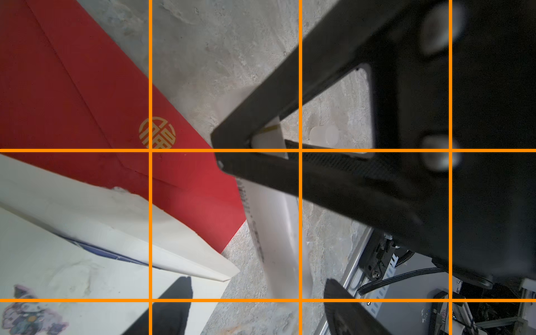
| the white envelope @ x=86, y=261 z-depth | 13.3 cm. |
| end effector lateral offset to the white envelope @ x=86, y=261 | Left: 12.1 cm. |
